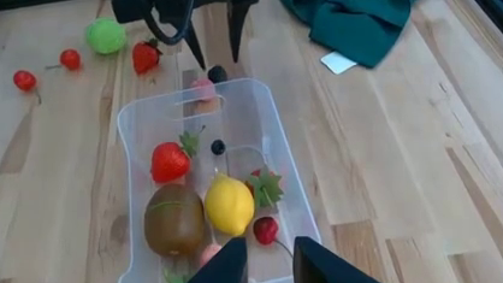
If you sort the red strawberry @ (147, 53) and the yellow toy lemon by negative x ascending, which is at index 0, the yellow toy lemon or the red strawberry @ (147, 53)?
the yellow toy lemon
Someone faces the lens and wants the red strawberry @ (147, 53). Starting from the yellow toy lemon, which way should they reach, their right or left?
right
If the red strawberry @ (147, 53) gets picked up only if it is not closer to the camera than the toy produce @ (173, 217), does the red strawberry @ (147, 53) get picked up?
yes
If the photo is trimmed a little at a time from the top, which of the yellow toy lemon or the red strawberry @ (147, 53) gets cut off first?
the red strawberry
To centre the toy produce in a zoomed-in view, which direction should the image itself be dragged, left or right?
right
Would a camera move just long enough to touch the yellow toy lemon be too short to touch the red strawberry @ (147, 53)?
yes
